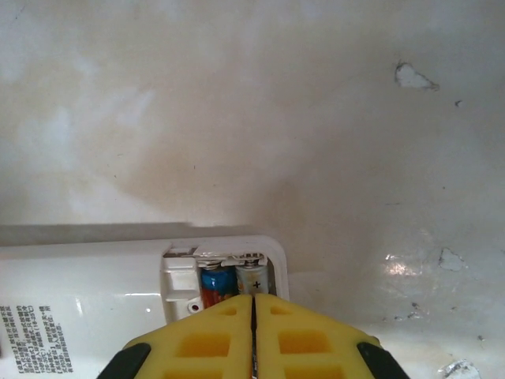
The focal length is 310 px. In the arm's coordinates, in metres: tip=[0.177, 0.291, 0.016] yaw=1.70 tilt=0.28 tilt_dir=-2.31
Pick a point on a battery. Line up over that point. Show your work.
Battery: pixel (251, 274)
Where the gripper would land: (260, 290)
Offset right in the image ≈ -0.001 m
Offset up in the image ≈ 0.010 m
Image right, in the arm's axes = (cos(yaw), sin(yaw)) = (cos(1.70), sin(1.70)) = (-0.129, 0.992)
Image up, in the arm's axes = (-sin(yaw), cos(yaw)) = (-0.992, -0.129)
Move = offset right × image right + offset up × image up = -0.001 × (-0.129, 0.992) + 0.010 × (-0.992, -0.129) = (-0.010, -0.002) m
New position = tip + move = (0.177, 0.291) + (-0.010, -0.002) = (0.167, 0.289) m
Distance to move = √((-0.010)² + (-0.002)²) = 0.010 m
Already lined up (within 0.02 m)? 0.010 < 0.02, so yes
